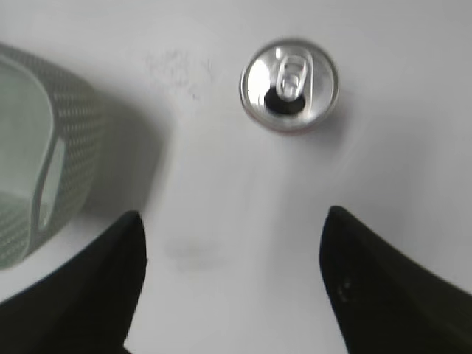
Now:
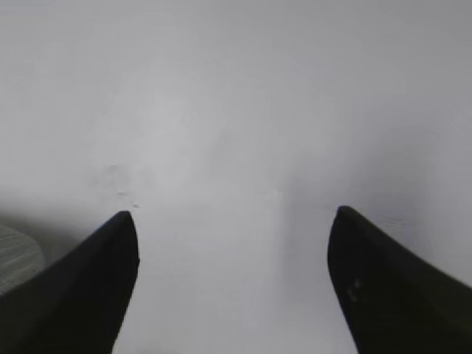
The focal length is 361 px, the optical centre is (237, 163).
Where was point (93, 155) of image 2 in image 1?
[163, 33]
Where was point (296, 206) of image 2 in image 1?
[373, 115]
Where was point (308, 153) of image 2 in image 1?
[398, 57]
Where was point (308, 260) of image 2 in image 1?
[377, 173]
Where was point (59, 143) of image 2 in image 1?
[128, 15]
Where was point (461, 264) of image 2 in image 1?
out of view
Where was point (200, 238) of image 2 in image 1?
[266, 136]
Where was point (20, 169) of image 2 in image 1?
[84, 39]
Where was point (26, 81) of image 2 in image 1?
out of view
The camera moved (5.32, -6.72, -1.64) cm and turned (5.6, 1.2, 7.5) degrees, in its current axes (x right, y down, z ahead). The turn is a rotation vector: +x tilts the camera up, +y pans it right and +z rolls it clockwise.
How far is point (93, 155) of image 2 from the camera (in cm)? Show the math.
In image 1: (163, 33)
Lens distortion: small
Corrected for the turn = (163, 33) rotated by (-5.6, -1.2, -7.5) degrees = (144, 82)
Parallax in y = 82 - 155 = -73 px
Pixels from centre = 82 - 163 = -81 px
Depth = (focal length · move down - pixels from centre · move ahead) / parallax = (361 · (-6.72) - (-81) · (-1.64)) / (-73) = (-2425.92 - 132.84) / (-73) = -2558.76 / (-73) = 35.1 cm
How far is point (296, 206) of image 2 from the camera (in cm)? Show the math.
In image 1: (373, 115)
Lens distortion: small
Corrected for the turn = (373, 115) rotated by (-5.6, -1.2, -7.5) degrees = (358, 134)
Parallax in y = 134 - 206 = -72 px
Pixels from centre = 134 - 163 = -29 px
Depth = (focal length · move down - pixels from centre · move ahead) / parallax = (361 · (-6.72) - (-29) · (-1.64)) / (-72) = (-2425.92 - 47.56) / (-72) = -2473.48 / (-72) = 34.4 cm
